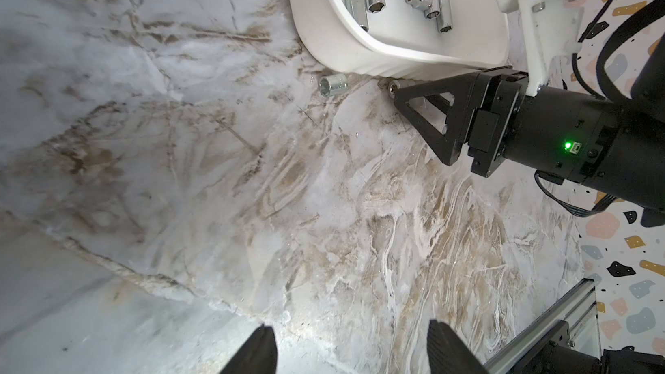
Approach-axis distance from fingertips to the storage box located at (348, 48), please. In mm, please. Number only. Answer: 147
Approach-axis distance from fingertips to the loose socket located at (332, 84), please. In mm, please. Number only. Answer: 166
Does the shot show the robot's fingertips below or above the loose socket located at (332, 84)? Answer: below
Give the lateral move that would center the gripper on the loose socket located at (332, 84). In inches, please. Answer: left: 0.6
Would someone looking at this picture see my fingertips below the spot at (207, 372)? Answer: no
